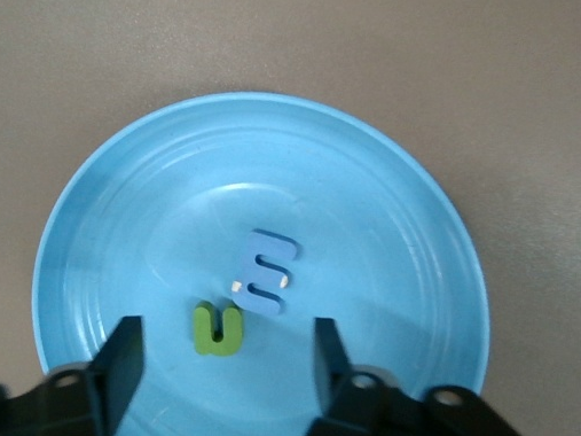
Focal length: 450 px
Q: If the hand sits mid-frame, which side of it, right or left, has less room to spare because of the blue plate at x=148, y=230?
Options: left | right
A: left
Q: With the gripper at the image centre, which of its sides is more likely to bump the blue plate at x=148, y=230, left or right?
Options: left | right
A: left
